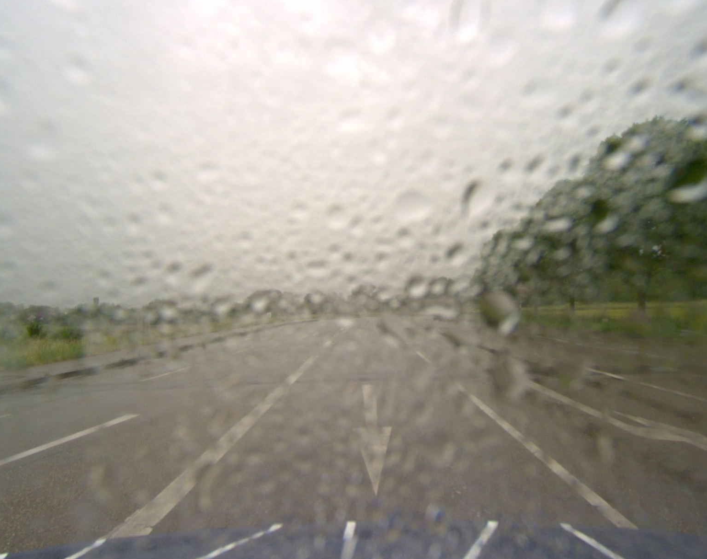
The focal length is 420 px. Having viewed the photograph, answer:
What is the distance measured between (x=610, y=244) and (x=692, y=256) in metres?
3.89

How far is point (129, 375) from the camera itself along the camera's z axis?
39.6 ft

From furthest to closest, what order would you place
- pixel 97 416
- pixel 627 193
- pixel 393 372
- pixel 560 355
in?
1. pixel 627 193
2. pixel 560 355
3. pixel 393 372
4. pixel 97 416

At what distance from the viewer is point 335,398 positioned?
7690 millimetres

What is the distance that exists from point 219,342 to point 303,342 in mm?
5722

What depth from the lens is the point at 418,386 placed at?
8.51 metres

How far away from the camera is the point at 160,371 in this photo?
12632 millimetres

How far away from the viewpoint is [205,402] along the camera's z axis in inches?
309

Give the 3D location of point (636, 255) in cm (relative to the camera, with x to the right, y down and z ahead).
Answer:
(1956, -156, 2916)

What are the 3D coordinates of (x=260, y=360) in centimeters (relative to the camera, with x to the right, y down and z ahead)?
(-317, 278, 1403)

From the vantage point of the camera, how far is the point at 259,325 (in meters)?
38.6

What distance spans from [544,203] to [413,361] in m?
28.6

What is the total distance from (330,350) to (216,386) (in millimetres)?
7100

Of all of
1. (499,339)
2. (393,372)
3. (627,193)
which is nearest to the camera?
(393,372)

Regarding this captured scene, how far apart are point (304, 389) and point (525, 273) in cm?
3927

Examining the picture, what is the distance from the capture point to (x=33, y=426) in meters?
6.66

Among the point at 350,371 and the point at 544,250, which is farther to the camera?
the point at 544,250

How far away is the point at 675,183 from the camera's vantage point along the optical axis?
18.3 meters

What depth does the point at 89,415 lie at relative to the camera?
7.20m

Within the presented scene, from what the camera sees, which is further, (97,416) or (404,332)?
(404,332)

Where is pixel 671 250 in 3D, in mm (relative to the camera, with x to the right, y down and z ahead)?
(17191, -1452, 22847)

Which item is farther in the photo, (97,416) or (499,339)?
(499,339)

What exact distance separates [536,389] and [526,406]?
1386mm
